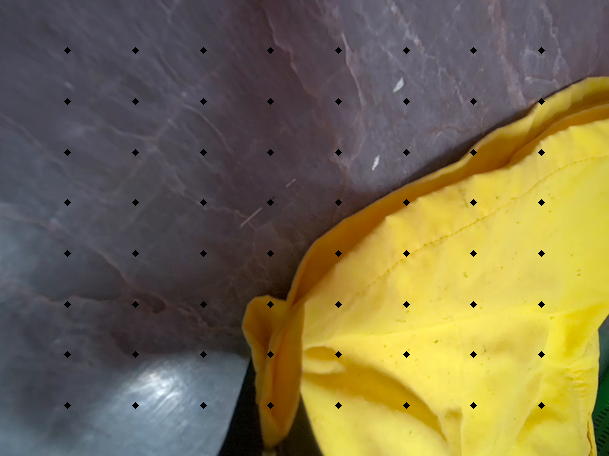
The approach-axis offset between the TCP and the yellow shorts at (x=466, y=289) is 4.6 cm.
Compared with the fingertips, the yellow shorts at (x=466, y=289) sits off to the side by 10.5 cm right.
